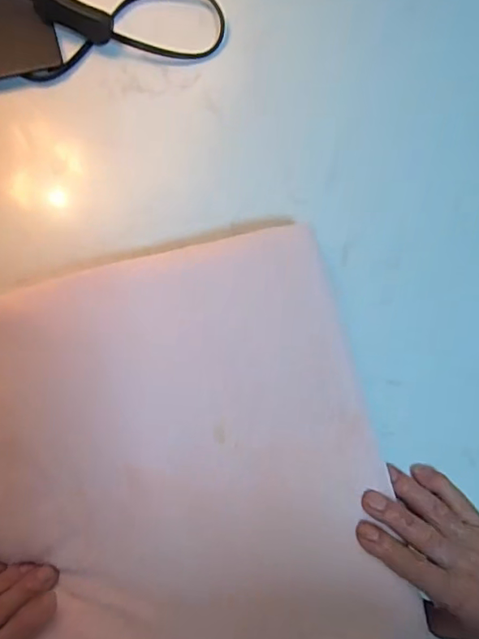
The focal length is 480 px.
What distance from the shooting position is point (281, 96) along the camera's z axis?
429 mm

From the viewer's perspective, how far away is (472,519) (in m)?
0.385

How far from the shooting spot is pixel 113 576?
30.8 cm

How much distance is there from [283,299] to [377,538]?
0.616ft

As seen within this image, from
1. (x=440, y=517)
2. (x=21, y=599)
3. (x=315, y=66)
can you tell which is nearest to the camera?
(x=21, y=599)

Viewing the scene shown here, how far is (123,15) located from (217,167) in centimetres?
13.8

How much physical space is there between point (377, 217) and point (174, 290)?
18.4 centimetres

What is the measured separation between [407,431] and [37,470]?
0.295 metres

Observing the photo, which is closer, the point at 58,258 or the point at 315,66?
the point at 58,258

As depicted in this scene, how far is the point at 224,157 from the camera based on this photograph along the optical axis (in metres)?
0.421

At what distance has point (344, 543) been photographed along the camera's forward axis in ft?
1.145

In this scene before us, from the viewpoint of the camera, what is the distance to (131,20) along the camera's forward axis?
412 millimetres

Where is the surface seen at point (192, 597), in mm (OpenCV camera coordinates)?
(-33, 198, 320)

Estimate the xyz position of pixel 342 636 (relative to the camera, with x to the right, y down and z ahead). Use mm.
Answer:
(74, 231, 335)

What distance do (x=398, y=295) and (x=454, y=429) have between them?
120mm

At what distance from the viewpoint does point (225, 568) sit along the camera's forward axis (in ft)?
1.089

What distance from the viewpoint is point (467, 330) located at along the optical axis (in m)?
0.428

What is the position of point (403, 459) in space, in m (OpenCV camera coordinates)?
(0.133, 0.117, 0.405)

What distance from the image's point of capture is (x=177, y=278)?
366 mm

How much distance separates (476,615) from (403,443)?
0.132 metres

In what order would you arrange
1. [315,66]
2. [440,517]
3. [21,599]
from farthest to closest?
[315,66], [440,517], [21,599]

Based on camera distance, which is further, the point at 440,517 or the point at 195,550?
the point at 440,517

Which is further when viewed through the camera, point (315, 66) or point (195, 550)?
point (315, 66)
